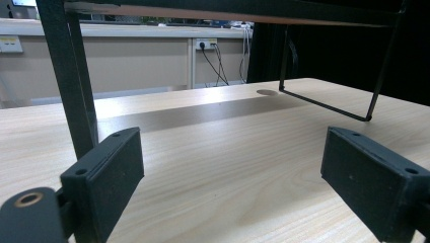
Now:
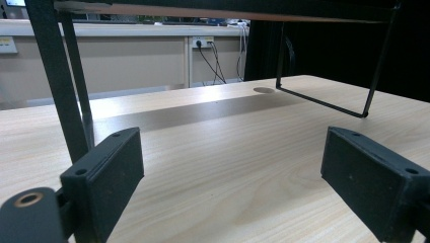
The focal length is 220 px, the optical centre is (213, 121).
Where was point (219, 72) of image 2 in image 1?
[222, 74]
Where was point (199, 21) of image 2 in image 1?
[202, 23]
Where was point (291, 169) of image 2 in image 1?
[294, 171]
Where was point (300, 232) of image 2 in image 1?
[303, 234]
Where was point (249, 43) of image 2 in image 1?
[253, 45]
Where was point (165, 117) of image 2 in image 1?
[169, 118]
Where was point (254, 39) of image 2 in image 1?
[257, 42]
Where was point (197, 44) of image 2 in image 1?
[200, 45]
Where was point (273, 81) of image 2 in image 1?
[276, 83]
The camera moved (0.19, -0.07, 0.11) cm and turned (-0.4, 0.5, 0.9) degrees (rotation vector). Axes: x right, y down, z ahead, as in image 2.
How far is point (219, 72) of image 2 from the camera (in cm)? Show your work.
Match in image 1: (222, 74)
Lens distortion: small
With the camera's turn undone = (222, 74) rotated by (0.4, -0.5, -0.9) degrees = (219, 72)
Disparity in x = 219 - 219 = 0 px, too small to triangulate
Estimated depth ~ 167.1 cm
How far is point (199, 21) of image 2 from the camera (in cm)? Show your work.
Match in image 1: (202, 23)
Lens distortion: small
With the camera's turn undone = (202, 23) rotated by (0.4, -0.5, -0.9) degrees = (198, 21)
Disparity in x = 198 - 199 = -1 px, too small to triangulate
Estimated depth ~ 175.3 cm
